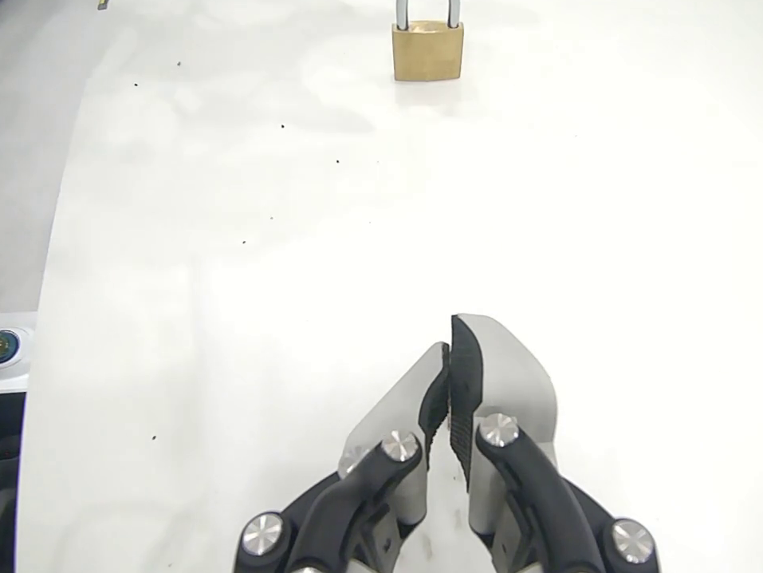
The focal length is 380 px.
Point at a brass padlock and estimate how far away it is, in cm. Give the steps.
Position in the image: (427, 47)
Edges: (395, 23), (459, 23)
Size in pixels = 459 - 395 = 64 px
True size ≈ 3.9 cm
Distance from the camera = focal length * true size / size in pixels = 380 * 3.9 / 64 = 23.2 cm
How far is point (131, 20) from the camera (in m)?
0.279
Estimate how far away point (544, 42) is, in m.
0.271
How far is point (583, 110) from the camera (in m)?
0.248
